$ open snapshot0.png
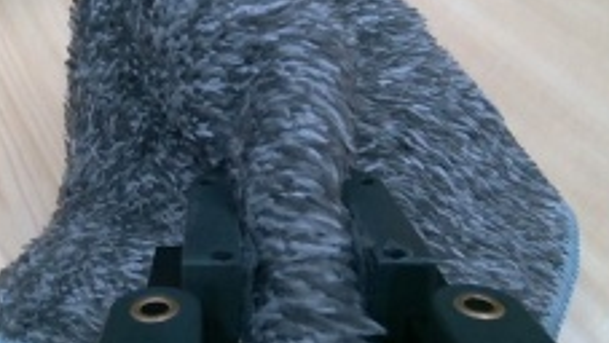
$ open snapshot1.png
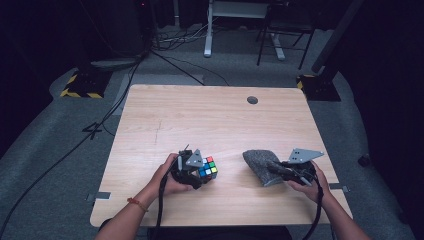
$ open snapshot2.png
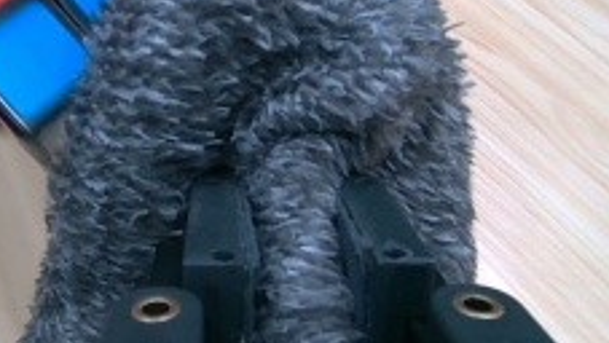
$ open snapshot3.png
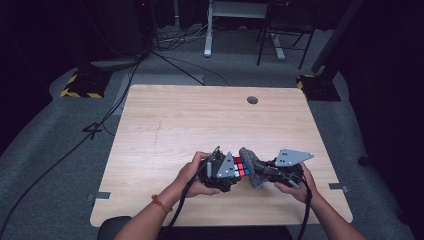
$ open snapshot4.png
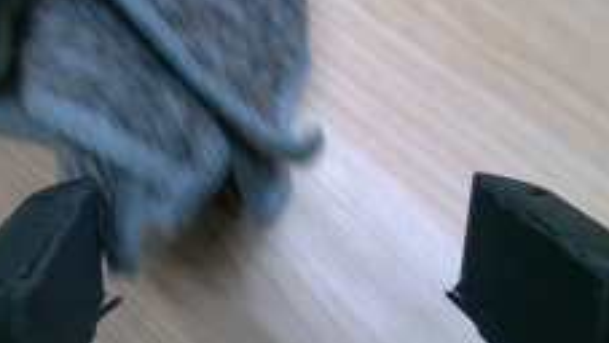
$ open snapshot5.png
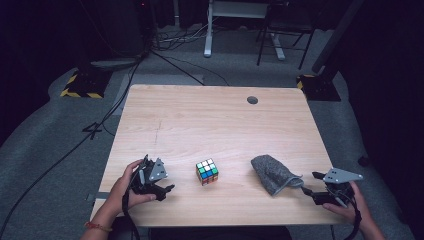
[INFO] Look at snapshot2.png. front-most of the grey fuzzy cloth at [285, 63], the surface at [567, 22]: the grey fuzzy cloth at [285, 63]
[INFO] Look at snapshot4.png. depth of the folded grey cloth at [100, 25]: 119 millimeters
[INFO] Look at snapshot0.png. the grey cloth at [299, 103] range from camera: 95 millimeters
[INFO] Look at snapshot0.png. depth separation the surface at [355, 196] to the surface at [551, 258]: 57 millimeters
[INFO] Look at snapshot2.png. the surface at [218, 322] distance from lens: 75 millimeters
